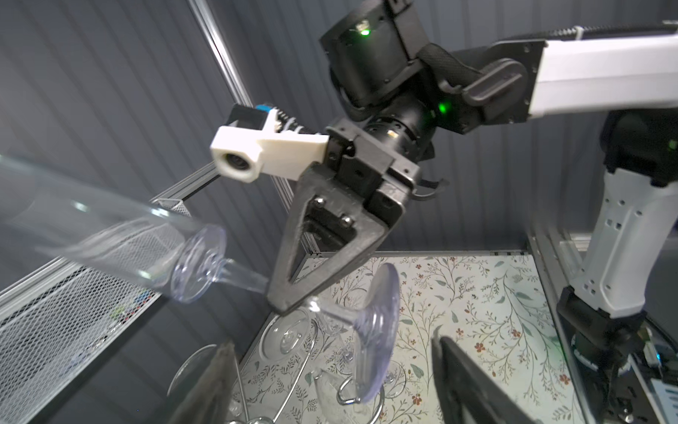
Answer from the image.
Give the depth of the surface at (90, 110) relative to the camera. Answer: 18.4 in.
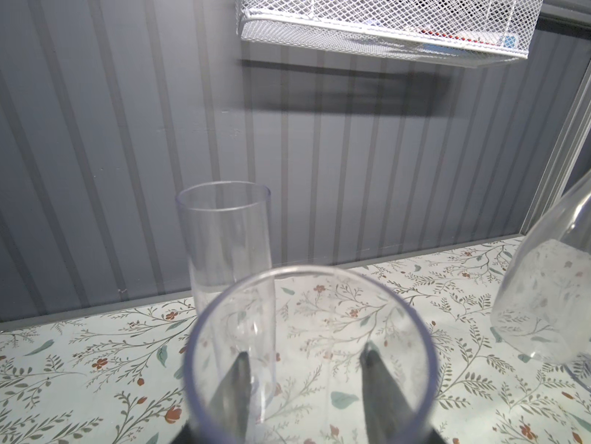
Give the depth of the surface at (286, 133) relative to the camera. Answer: 16.2 in.
